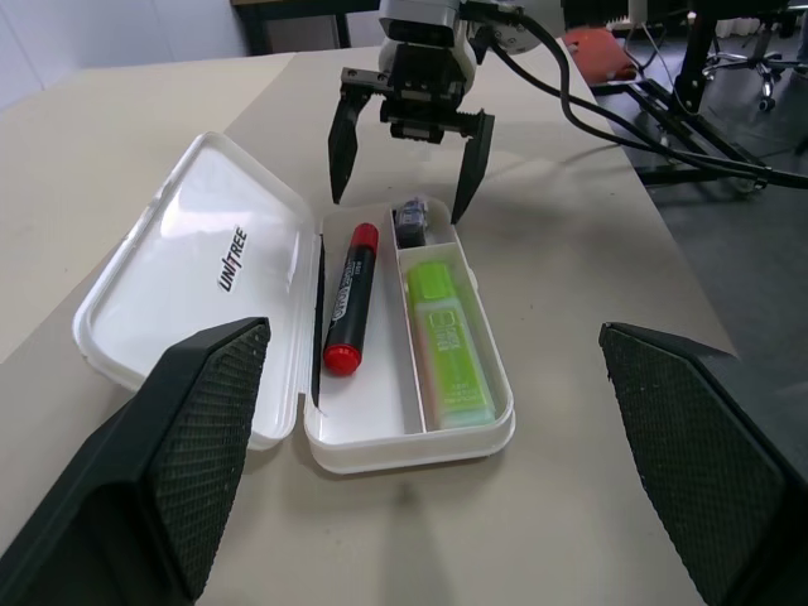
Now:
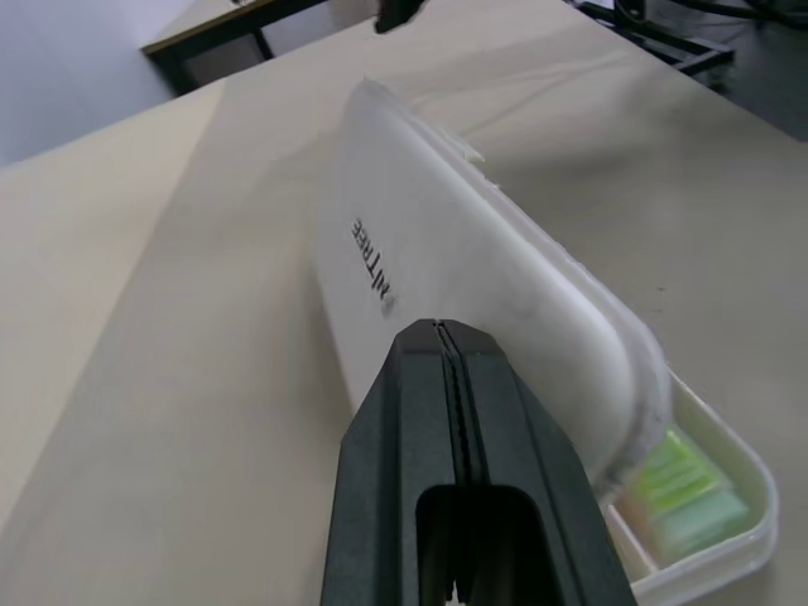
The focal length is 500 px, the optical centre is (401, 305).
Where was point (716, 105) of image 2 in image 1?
[642, 196]
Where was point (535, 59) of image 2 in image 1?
[540, 120]
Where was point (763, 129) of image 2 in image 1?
[659, 222]
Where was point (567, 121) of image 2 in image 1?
[536, 175]
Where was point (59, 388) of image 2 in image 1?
[98, 258]
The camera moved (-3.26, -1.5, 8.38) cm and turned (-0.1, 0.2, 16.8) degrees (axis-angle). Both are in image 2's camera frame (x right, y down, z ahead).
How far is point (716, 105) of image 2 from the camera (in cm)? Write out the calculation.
Same point in image 1: (642, 196)
Lens distortion: small
Without the rotation = (642, 196) rotated by (0.1, -0.2, -16.8) degrees = (598, 131)
Shift in x = 598 - 716 = -118 px
Pixels from centre = 598 - 401 = 197 px
Depth = (focal length * move right - pixels from centre * move ahead) / shift = (500 * (-3.26) - 197 * 8.38) / (-118) = (-1630 - 1650.86) / (-118) = -3280.86 / (-118) = 27.8 cm
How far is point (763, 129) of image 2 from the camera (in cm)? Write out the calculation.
Same point in image 1: (659, 222)
Lens distortion: small
Without the rotation = (659, 222) rotated by (0.1, -0.2, -16.8) degrees = (622, 151)
Shift in x = 622 - 763 = -141 px
Pixels from centre = 622 - 401 = 221 px
Depth = (focal length * move right - pixels from centre * move ahead) / shift = (500 * (-3.26) - 221 * 8.38) / (-141) = (-1630 - 1851.98) / (-141) = -3481.98 / (-141) = 24.7 cm
